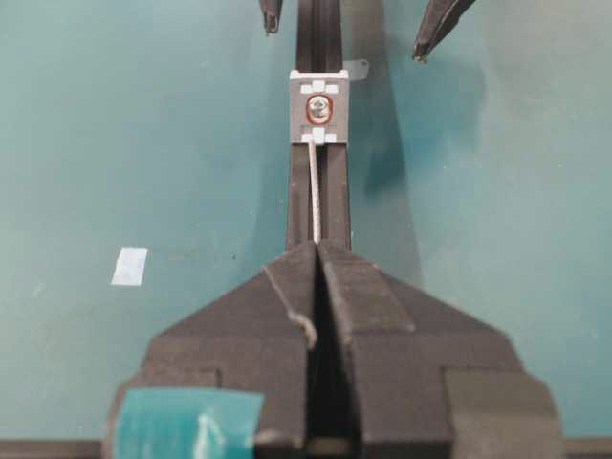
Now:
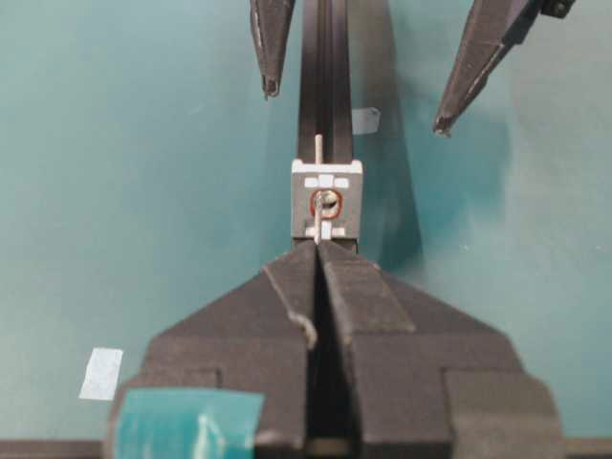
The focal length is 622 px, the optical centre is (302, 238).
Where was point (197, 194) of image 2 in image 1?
[208, 129]
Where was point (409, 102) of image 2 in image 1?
[395, 54]
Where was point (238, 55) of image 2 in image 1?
[242, 18]
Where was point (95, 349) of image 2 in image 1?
[123, 248]
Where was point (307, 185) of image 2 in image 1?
[303, 91]
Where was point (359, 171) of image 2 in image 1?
[346, 77]
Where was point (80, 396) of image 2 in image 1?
[112, 282]
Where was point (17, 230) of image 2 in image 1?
[52, 159]
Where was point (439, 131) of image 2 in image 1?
[417, 58]
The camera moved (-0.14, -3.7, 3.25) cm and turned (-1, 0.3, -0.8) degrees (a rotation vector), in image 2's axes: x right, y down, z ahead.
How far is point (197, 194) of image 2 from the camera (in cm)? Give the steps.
Same point in image 1: (208, 129)
Lens distortion: small
Corrected for the turn = (208, 129) rotated by (1, -0.3, 0.8) degrees = (206, 116)
Parallax in y = 116 - 194 = -78 px
Pixels from centre = 116 - 238 = -122 px
Depth = (focal length × move down - pixels from centre × move ahead) / parallax = (622 × (-3.7) - (-122) × 3.25) / (-78) = (-2301.4 - (-396.5)) / (-78) = -1904.9 / (-78) = 24.4 cm
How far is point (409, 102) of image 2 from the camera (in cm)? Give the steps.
Same point in image 1: (395, 54)
Lens distortion: small
Corrected for the turn = (395, 54) rotated by (1, -0.3, 0.8) degrees = (395, 44)
Parallax in y = 44 - 102 = -58 px
Pixels from centre = 44 - 238 = -194 px
Depth = (focal length × move down - pixels from centre × move ahead) / parallax = (622 × (-3.7) - (-194) × 3.25) / (-58) = (-2301.4 - (-630.5)) / (-58) = -1670.9 / (-58) = 28.8 cm
